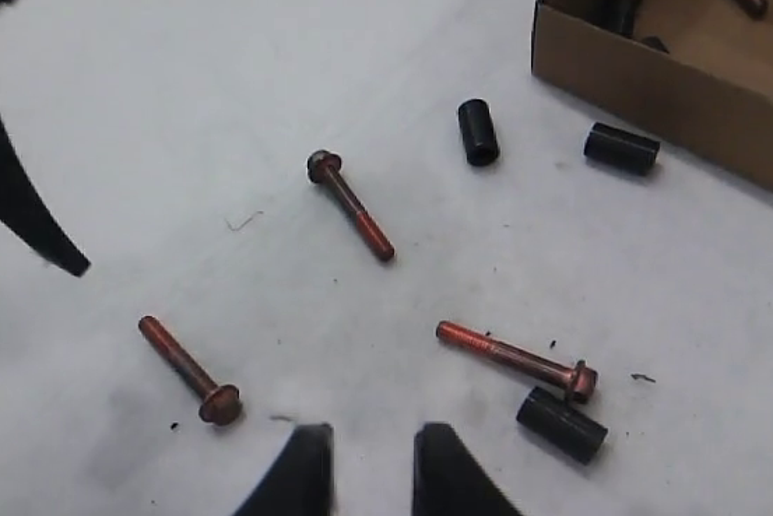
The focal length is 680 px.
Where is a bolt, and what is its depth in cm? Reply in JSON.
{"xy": [517, 360], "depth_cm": 30.6}
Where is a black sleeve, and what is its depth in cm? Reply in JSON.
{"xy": [561, 425], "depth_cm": 28.4}
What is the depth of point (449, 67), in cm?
41.2
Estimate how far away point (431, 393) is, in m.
0.314
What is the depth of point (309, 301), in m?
0.345
